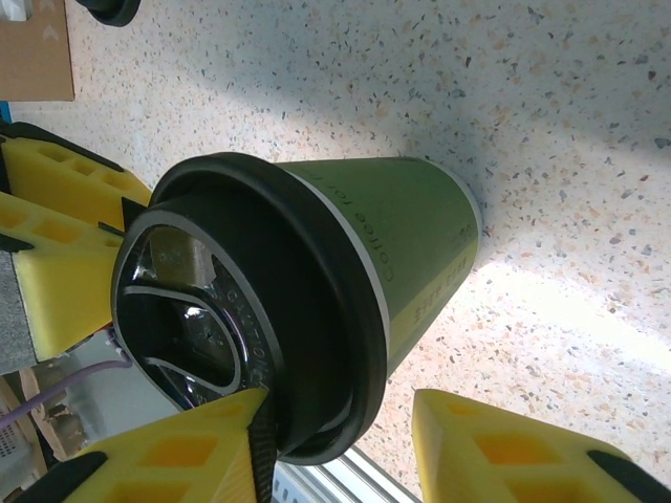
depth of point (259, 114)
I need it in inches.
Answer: 9.3 in.
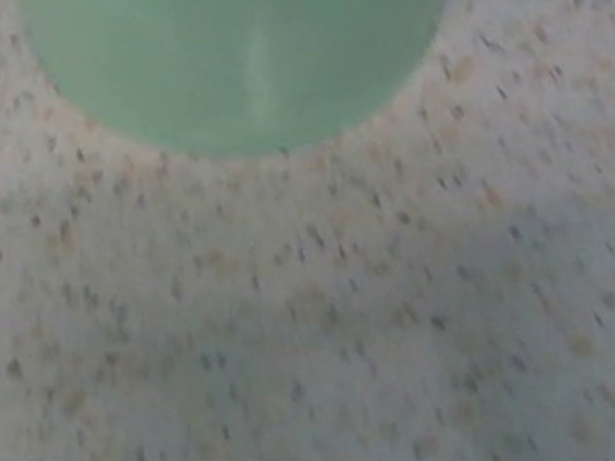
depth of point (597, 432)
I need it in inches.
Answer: 7.2 in.
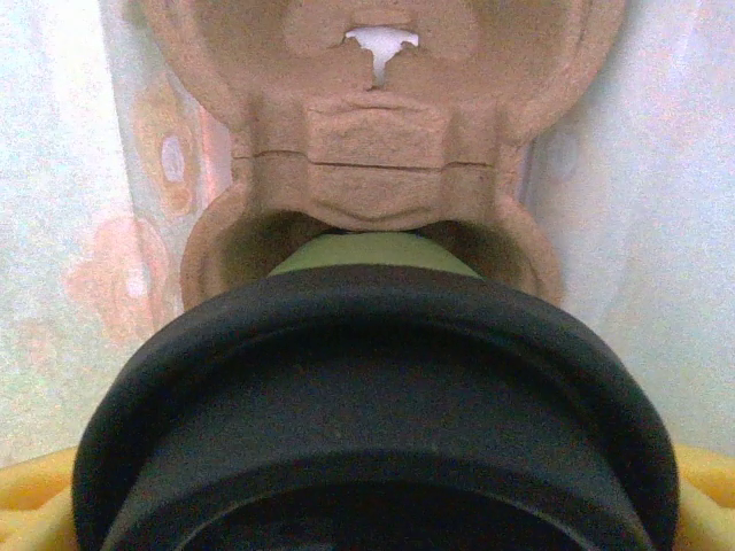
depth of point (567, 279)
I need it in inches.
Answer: 6.5 in.
